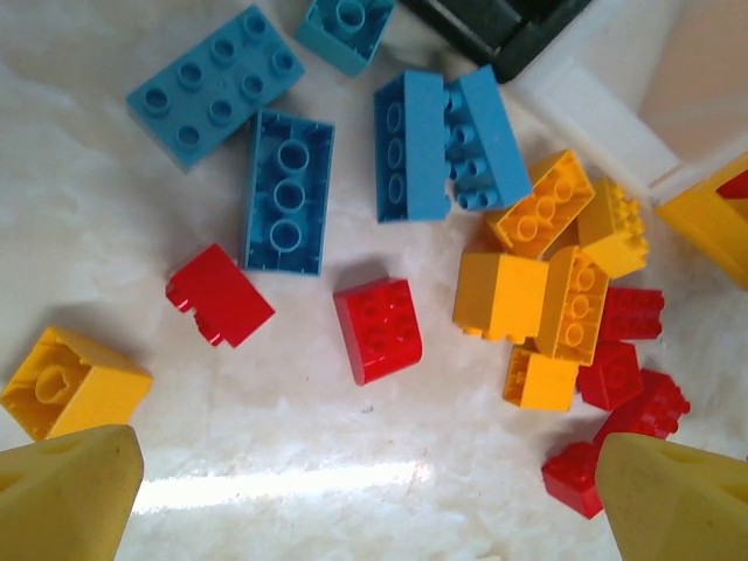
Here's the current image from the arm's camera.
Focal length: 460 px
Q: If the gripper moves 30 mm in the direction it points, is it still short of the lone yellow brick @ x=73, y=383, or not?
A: Yes.
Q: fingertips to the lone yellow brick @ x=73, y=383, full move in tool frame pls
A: Left 104 mm, down 30 mm, forward 58 mm.
